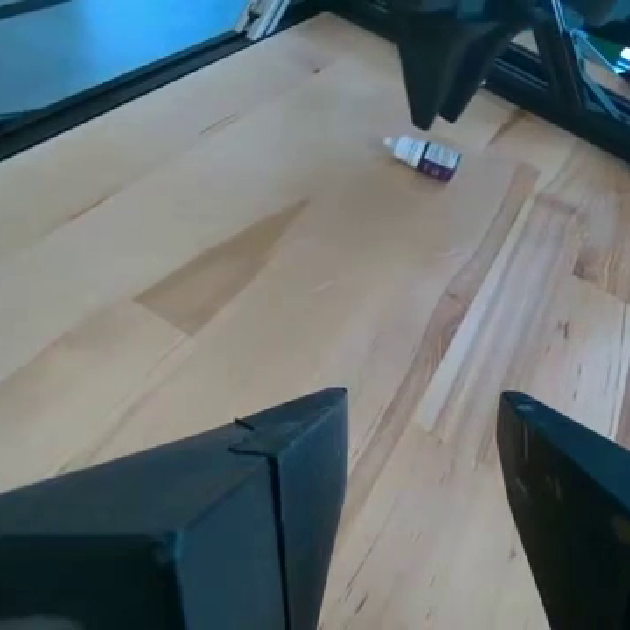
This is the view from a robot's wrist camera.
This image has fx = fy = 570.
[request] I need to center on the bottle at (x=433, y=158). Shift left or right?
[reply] Right, no doubt.
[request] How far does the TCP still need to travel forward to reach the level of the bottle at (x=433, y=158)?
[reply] Close to 279 mm.
